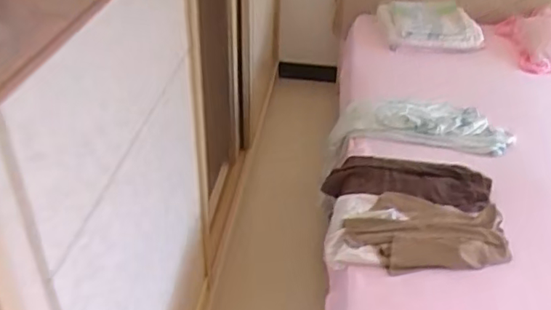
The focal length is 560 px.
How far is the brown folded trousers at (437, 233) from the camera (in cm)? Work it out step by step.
Edge pixels: (342, 237), (503, 229)
Real size ~ 40.0 cm
Size in pixels = sqrt((503 - 342)**2 + (237 - 229)**2) = 161 px
Depth = focal length * real size / size in pixels = 560 * 40.0 / 161 = 139.1 cm
